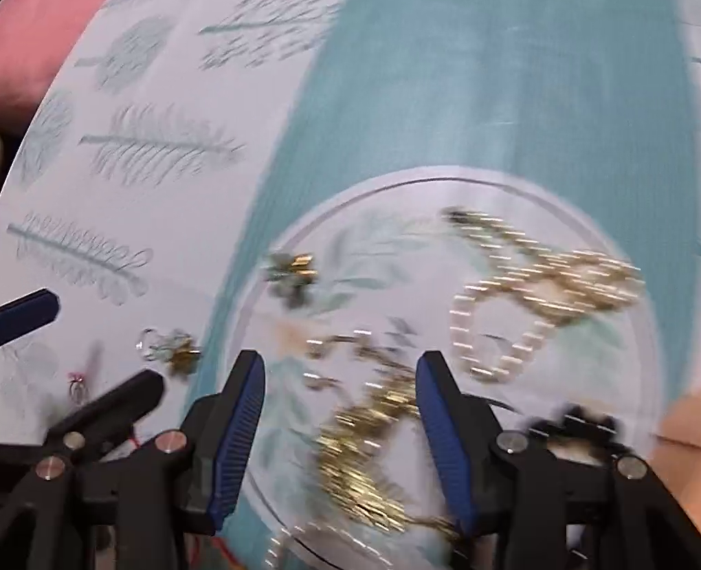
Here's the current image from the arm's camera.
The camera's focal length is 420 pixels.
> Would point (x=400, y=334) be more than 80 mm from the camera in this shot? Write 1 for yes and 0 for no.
1
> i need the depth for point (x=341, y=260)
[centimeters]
19.4 cm
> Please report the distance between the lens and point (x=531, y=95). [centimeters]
18.7 cm
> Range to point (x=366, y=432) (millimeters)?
173 mm
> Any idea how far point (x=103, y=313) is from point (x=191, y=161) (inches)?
4.2 in
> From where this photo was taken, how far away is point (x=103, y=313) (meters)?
0.223 m
